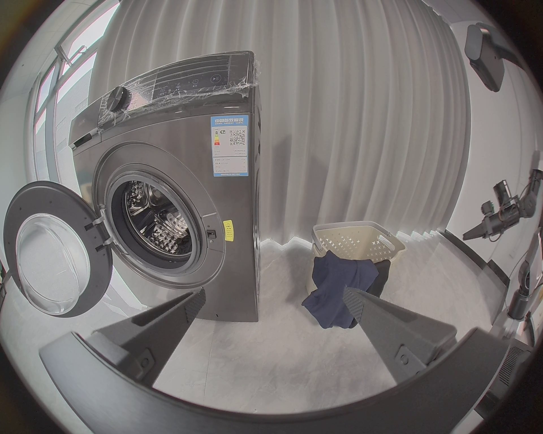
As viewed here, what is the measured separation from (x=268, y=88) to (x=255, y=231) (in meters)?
0.78

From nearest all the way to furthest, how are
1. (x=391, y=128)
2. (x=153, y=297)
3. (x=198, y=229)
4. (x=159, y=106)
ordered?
(x=159, y=106)
(x=198, y=229)
(x=153, y=297)
(x=391, y=128)

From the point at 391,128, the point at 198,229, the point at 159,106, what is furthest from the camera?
the point at 391,128

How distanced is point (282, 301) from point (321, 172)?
2.417 ft

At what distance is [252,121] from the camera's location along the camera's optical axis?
227 mm

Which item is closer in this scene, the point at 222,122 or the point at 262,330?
the point at 222,122

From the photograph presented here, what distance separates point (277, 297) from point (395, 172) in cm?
112.0

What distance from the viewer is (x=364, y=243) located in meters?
0.70

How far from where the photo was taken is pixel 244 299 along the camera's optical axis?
0.44 meters

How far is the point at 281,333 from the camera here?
50.5 cm

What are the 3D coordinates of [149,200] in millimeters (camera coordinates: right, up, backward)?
(-598, 81, -588)

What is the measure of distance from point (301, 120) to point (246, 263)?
2.465ft

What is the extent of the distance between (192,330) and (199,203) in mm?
575

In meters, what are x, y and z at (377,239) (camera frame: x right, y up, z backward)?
(0.527, -0.111, -0.630)

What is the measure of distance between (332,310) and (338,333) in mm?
212

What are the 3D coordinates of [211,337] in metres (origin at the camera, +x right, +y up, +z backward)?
(-0.245, -0.494, -0.467)

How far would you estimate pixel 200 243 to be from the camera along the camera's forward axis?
0.34 metres

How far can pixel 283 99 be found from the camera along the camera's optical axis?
25.15 inches

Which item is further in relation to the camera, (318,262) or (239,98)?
(318,262)

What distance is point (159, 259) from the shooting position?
1.391 feet

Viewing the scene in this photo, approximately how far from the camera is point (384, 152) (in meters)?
0.74

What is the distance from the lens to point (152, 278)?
1.332ft

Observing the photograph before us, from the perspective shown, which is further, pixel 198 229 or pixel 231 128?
pixel 198 229
